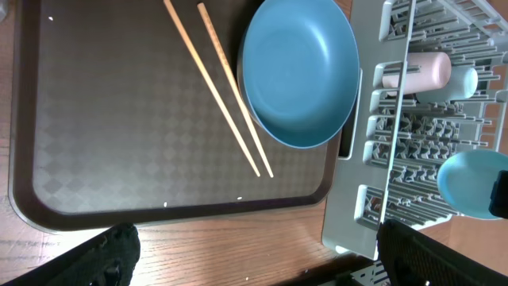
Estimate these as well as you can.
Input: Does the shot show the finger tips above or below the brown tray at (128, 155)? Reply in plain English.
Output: In the shot, the finger tips are below the brown tray at (128, 155).
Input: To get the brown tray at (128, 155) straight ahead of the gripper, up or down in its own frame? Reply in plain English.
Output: It's down.
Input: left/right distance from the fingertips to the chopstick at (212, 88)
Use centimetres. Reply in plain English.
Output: 5.3 centimeters to the left, roughly.
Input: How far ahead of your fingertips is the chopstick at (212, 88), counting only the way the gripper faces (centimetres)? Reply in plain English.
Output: 24.1 centimeters ahead.
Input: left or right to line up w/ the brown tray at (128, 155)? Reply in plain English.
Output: Looks like left.
